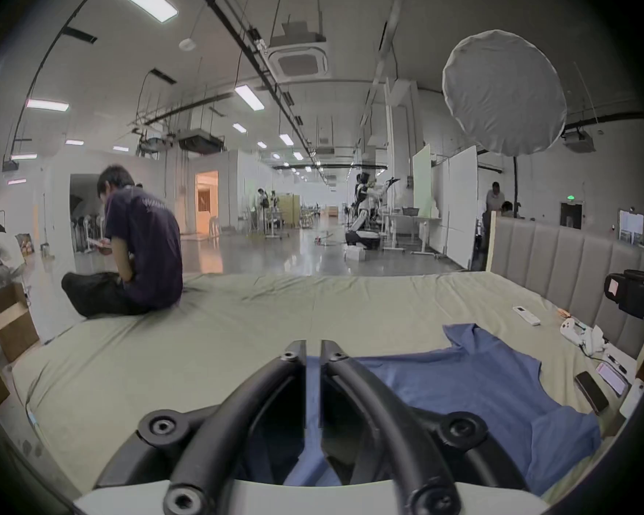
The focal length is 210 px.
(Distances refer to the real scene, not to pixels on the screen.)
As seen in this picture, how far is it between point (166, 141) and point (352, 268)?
292.83 inches

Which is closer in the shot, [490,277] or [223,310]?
[223,310]

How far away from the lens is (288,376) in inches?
2.97

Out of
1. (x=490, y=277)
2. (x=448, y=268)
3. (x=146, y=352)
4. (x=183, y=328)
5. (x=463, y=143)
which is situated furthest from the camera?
(x=463, y=143)

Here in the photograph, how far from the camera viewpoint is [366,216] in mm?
4123

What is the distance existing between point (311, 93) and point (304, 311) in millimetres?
7380

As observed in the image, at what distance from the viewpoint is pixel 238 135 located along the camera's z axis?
6.543 meters

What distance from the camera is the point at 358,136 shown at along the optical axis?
6.894 m

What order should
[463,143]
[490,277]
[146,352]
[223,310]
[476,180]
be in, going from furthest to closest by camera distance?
[463,143] > [476,180] > [490,277] > [223,310] > [146,352]

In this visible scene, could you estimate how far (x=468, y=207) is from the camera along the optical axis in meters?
2.493

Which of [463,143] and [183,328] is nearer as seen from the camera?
[183,328]

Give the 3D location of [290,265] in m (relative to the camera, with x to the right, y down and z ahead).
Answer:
(-0.482, 0.119, 3.171)

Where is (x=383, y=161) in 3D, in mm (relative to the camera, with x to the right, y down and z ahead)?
(2227, -3440, 6798)

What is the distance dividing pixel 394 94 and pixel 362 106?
8.406ft

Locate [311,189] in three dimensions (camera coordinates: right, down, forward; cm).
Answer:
(-36.1, -240.1, 705.4)

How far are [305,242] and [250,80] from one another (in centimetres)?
421.5

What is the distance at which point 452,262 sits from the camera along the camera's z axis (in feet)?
10.389

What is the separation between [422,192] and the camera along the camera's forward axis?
3908mm

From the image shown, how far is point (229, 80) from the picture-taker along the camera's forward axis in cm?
353.5

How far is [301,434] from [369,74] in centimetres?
693.4

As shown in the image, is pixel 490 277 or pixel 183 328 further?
pixel 490 277

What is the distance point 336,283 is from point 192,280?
76.6 centimetres

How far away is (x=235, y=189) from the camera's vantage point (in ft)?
21.321
